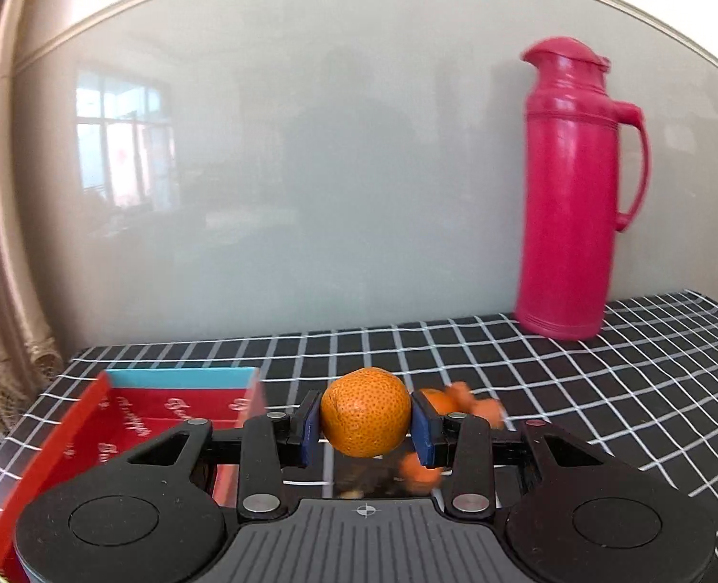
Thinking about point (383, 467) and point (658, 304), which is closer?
point (383, 467)

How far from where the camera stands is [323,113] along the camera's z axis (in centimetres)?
41.9

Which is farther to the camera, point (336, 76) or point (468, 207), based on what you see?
point (468, 207)

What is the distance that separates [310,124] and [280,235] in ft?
0.50

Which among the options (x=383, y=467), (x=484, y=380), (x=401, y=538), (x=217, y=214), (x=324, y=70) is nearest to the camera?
(x=401, y=538)

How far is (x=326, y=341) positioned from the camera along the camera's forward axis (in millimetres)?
450

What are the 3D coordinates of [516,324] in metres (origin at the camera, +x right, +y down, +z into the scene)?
(0.217, 0.043, 0.456)

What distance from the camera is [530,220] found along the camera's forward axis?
41.1 centimetres

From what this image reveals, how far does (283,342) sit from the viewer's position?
45.0 cm

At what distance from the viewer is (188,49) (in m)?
0.37

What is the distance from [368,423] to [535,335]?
0.39 m

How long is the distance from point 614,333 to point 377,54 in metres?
0.49

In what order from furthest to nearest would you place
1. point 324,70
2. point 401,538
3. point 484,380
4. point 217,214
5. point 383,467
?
point 217,214 → point 324,70 → point 484,380 → point 383,467 → point 401,538

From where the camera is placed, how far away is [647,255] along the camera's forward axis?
49.6 cm

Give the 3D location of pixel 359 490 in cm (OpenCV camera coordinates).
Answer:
(0.0, 12.5, 20.0)

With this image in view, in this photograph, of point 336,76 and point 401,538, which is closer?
point 401,538

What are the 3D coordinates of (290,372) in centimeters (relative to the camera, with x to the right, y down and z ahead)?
(-7.7, 9.0, 38.8)

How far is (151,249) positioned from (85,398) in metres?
0.28

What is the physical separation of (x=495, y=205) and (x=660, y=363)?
31.5cm

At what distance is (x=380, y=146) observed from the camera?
437 millimetres

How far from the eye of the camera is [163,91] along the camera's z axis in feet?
1.27

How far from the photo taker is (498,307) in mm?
514

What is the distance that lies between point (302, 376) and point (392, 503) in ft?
1.09
